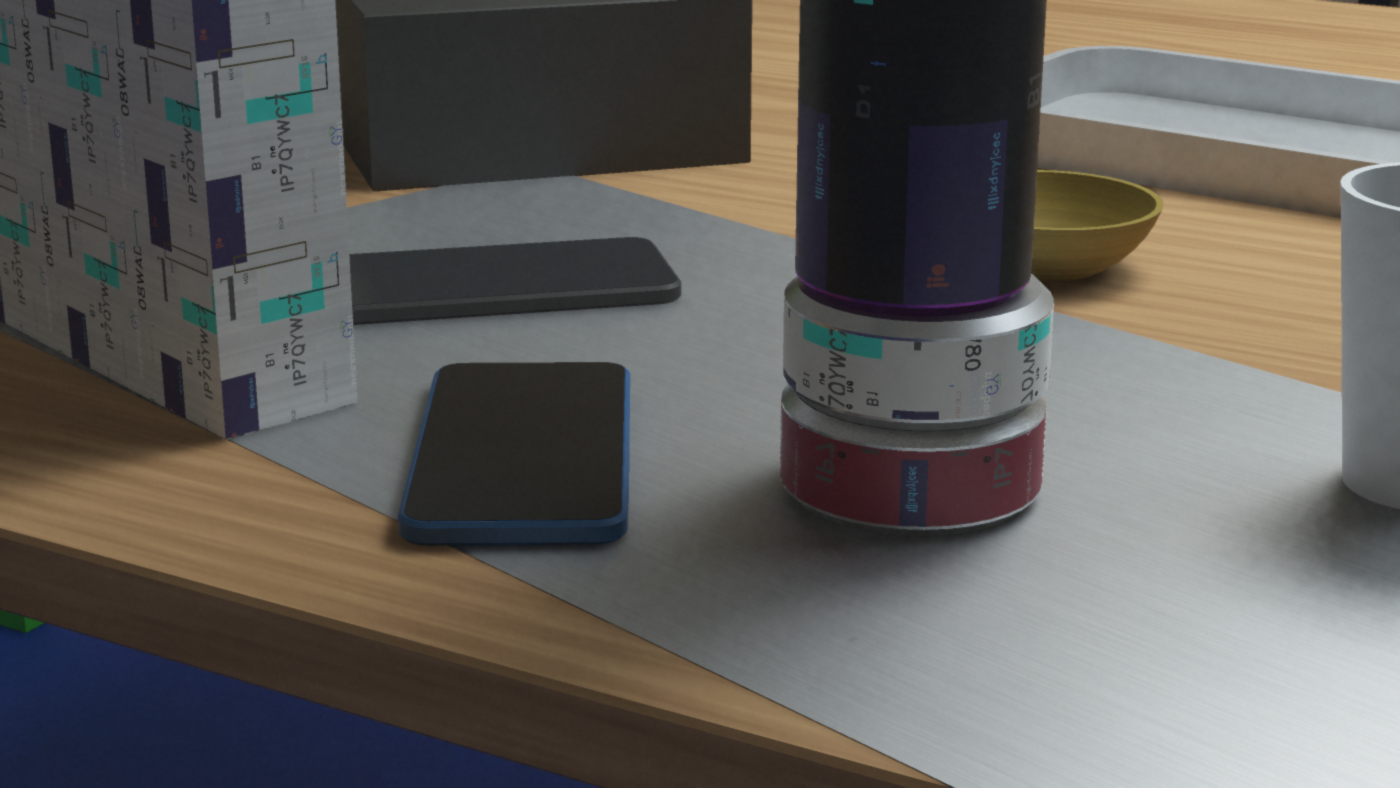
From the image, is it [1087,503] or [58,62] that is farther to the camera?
[58,62]

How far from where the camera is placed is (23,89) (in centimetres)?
81.9

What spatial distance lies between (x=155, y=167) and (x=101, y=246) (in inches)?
2.32

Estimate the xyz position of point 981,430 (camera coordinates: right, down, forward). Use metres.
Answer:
(0.086, 0.011, 0.683)

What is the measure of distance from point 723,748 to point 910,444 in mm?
138

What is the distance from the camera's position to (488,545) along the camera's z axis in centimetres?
68.5

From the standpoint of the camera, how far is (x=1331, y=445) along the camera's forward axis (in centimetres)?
76.4

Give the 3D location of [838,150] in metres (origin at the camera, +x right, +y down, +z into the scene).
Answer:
(0.041, -0.072, 0.662)

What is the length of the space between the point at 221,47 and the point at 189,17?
15 mm

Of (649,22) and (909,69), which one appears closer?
(909,69)

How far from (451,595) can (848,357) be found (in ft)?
0.456

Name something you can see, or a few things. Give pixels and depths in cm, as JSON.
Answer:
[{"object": "phone", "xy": [509, 279], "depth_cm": 91.2}]

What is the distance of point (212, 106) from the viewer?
0.728 meters

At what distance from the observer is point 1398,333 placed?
690 millimetres

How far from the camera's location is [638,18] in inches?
42.58

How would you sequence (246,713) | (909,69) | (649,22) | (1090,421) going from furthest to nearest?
(246,713), (649,22), (1090,421), (909,69)

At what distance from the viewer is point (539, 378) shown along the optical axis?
2.629 ft

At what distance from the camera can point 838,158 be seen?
0.662 m
